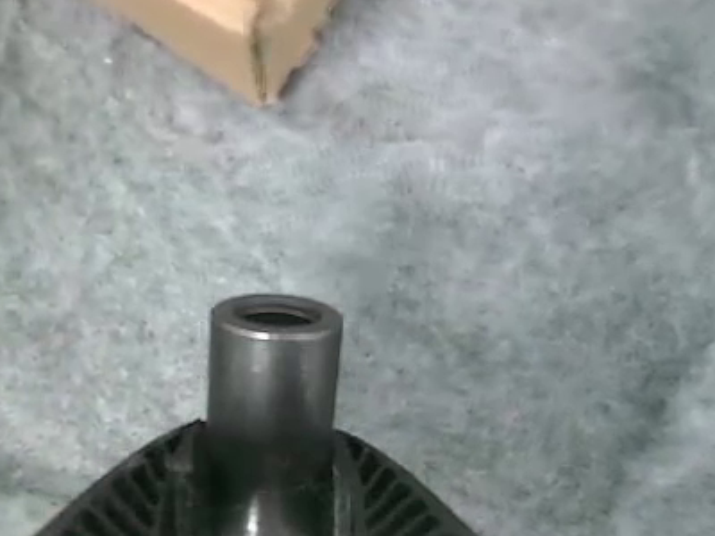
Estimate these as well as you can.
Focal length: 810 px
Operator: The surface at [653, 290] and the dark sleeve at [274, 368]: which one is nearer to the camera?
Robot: the dark sleeve at [274, 368]
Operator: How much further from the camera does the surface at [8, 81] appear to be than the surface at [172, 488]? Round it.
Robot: 4cm
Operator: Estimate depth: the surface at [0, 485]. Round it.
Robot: 15cm
